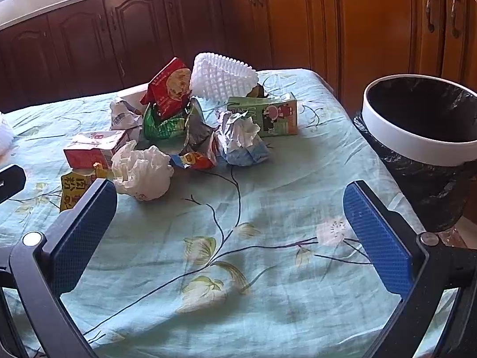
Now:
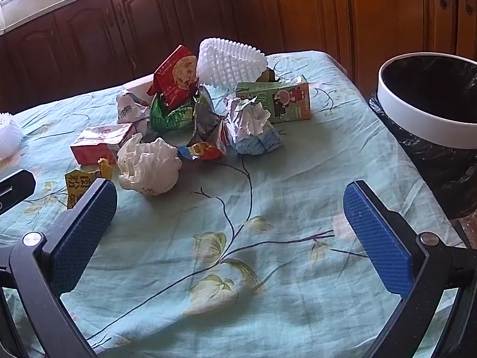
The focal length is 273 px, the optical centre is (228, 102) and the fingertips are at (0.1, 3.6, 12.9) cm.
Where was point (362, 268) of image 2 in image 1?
[344, 272]
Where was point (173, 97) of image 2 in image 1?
[165, 107]
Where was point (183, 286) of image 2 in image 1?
[174, 286]
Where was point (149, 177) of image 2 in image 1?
[143, 182]
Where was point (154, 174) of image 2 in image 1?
[148, 180]
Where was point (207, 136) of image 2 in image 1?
[198, 147]
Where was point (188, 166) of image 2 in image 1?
[179, 174]
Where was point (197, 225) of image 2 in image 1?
[188, 230]
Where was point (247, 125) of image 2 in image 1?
[237, 137]
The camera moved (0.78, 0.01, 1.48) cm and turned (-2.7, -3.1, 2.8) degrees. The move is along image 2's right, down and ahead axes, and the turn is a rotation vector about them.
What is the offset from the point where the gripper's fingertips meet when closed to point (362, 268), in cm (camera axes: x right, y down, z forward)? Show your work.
Same point in image 1: (344, 272)
Lens distortion: noticeable, but triangulation still works here
Corrected for the turn = (344, 272) rotated by (2.7, 3.1, -2.8) degrees = (366, 253)
Parallax in y = 253 − 268 = -15 px
Pixels from centre = 253 − 102 = 151 px
Depth = (focal length × move down − pixels from centre × move ahead) ÷ parallax = (273 × 0.01 − 151 × 1.48) ÷ (-15) = (2.73 − 223.48) ÷ (-15) = -220.75 ÷ (-15) = 14.7 cm
Right of the camera ≈ 9.3 cm
Down from the camera ≈ 11.5 cm
Offset = (right, down, depth) − fingertips = (9.3, 11.5, 14.7) − (0.1, 3.6, 12.9) = (9.2, 7.9, 1.8) cm
Between the fingers? no
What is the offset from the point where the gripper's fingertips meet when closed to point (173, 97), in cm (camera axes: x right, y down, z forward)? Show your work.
Same point in image 1: (165, 107)
Lens distortion: small
Corrected for the turn = (165, 107) rotated by (2.7, 3.1, -2.8) degrees = (180, 97)
Parallax in x = 180 − 173 = 7 px, too small to triangulate
Estimated depth ≈ 34.7 cm
Right of the camera = (x − centre x) × depth ÷ focal length = (173 − 228) × 34.7 ÷ 273 = -7.0 cm
Down from the camera = (y − centre y) × depth ÷ focal length = (97 − 102) × 34.7 ÷ 273 = -0.6 cm
Offset = (right, down, depth) − fingertips = (-7.0, -0.6, 34.7) − (0.1, 3.6, 12.9) = (-7.1, -4.2, 21.8) cm
Between the fingers? no
